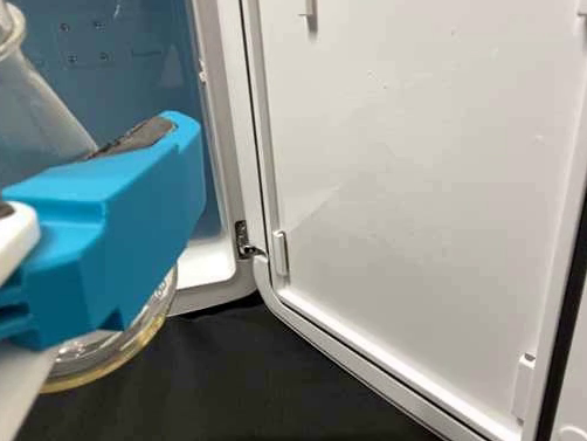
Question: Quick one: depth of point (274,142)? Use inches.
Answer: 13.2 in

Question: Camera-to-point (67,6) range? Use inches.
Answer: 19.7 in

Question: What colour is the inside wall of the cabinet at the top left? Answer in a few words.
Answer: Dull blue.

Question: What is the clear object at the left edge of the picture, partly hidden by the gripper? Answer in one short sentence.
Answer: It is a glass flask.

Question: How far away from the viewer does point (172,81) sit? Use inches.
Answer: 21.8 in

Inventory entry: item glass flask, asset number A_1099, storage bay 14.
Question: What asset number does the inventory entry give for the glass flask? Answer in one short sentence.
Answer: The asset number is A_1099.

Question: Is the blue chamber at (108,28) nearer to the camera than point (502,422), or the other way round?
Answer: Point (502,422)

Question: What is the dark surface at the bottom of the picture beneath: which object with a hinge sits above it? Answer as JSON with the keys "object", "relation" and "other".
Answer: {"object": "open cabinet door", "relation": "above", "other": "dark surface"}

